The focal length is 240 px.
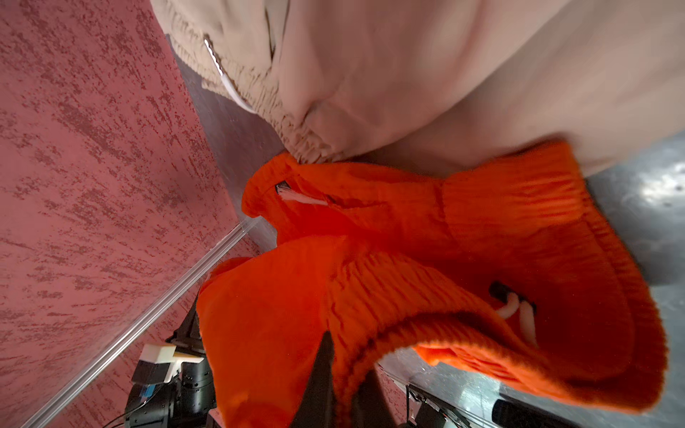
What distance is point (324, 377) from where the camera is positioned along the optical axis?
0.066 metres

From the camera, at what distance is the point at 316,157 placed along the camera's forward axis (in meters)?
0.165

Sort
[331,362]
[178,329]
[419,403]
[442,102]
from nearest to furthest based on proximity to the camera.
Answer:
[331,362]
[442,102]
[178,329]
[419,403]

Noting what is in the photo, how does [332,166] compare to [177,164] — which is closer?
[332,166]

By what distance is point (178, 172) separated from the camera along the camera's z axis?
48.4cm

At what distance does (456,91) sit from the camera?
89 mm

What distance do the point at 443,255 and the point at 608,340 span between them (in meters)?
0.076

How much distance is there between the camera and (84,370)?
0.703 m

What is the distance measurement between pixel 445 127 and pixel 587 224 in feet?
0.228

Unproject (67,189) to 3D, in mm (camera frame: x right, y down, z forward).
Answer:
(-371, -24, 329)

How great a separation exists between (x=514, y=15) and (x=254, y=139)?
0.950ft

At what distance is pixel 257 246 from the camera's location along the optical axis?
967mm

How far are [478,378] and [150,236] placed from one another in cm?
67.3

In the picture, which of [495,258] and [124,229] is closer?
[495,258]

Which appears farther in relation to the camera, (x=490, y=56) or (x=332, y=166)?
(x=332, y=166)

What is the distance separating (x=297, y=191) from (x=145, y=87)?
0.936 ft

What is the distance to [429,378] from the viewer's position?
0.516m

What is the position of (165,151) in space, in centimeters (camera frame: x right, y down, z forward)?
(-30.5, -9.4, 42.4)

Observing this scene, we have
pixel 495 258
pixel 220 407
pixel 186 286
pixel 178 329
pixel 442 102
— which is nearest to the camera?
pixel 442 102

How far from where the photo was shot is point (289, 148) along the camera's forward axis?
0.586 feet

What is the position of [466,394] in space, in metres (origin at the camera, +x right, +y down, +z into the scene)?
(0.223, 0.304, 0.420)

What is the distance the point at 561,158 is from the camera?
86mm

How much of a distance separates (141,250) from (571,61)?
2.360 ft
